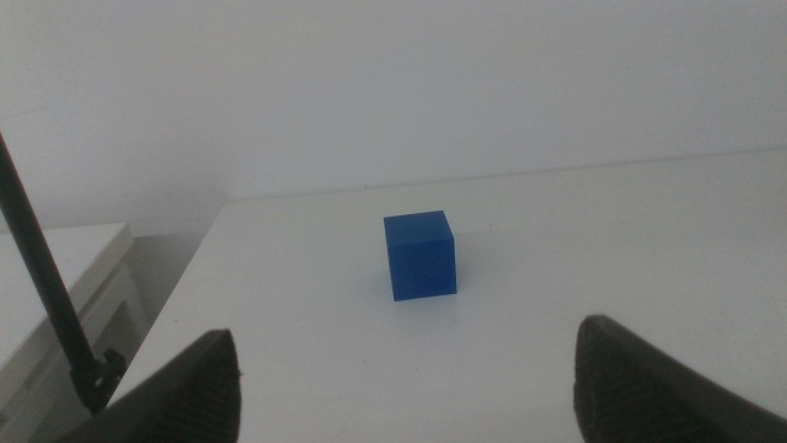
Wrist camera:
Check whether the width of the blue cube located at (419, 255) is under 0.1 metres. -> Yes.
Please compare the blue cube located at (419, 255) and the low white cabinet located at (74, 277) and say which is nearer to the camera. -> Should be the blue cube.
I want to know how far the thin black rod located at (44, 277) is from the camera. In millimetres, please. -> Roughly 408 millimetres from the viewpoint.
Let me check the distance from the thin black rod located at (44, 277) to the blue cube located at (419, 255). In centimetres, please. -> roughly 27.4 centimetres
